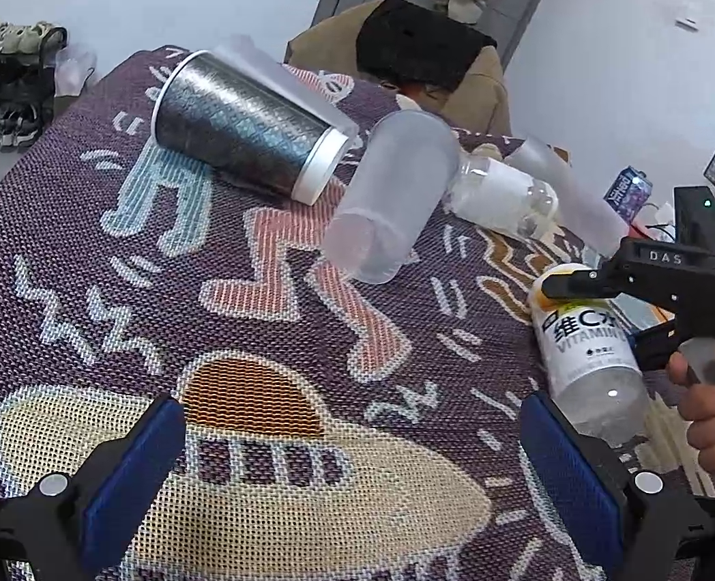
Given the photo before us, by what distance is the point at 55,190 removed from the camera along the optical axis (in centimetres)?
21.1

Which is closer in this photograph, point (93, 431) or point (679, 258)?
point (93, 431)

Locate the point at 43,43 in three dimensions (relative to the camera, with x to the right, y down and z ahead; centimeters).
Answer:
(-119.7, -93.4, 104.9)

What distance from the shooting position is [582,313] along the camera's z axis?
24.8 cm

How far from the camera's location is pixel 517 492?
200 millimetres

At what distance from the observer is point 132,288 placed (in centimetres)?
20.5

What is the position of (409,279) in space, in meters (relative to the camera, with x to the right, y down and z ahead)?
(0.037, -0.008, 0.301)

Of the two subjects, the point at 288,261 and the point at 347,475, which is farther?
the point at 288,261

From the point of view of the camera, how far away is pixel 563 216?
0.499 metres

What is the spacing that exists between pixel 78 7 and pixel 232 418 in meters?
1.855

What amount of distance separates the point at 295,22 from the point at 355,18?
0.686 m

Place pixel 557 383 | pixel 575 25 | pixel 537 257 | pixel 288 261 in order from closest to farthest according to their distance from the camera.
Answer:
1. pixel 557 383
2. pixel 288 261
3. pixel 537 257
4. pixel 575 25

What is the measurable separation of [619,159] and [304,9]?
4.234ft

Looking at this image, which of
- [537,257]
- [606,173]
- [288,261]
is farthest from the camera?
[606,173]

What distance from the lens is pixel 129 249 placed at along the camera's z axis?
0.223 m

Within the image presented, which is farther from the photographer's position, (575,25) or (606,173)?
(575,25)

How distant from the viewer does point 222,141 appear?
0.899 ft

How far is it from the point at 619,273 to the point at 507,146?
38.1 cm

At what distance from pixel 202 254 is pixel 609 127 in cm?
138.4

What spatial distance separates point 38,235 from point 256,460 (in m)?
0.172

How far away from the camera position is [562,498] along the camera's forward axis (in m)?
0.086

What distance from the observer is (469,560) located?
0.164 meters

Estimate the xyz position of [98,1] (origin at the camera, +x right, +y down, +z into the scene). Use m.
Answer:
(-1.028, -1.145, 1.130)
